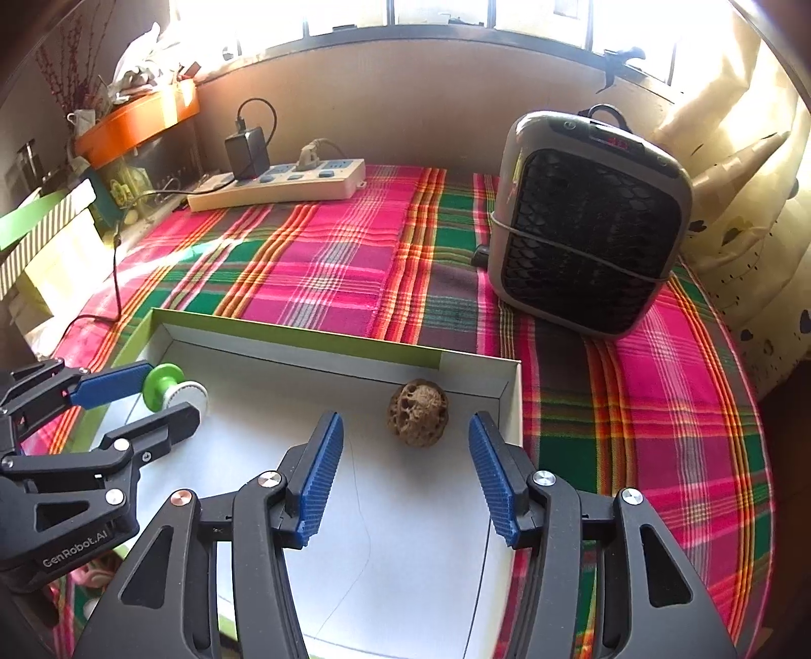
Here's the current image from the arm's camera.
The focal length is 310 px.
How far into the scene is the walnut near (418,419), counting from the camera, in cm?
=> 13.2 centimetres
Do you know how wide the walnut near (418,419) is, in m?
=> 0.028 metres
